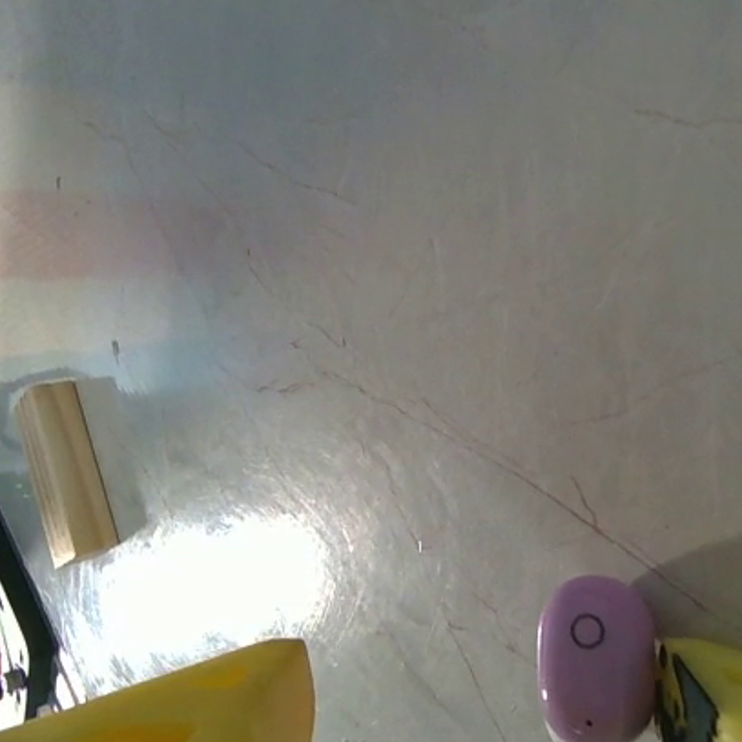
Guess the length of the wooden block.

6.1 centimeters

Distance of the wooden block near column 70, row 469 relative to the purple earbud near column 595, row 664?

21.1 centimeters

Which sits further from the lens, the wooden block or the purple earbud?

the wooden block

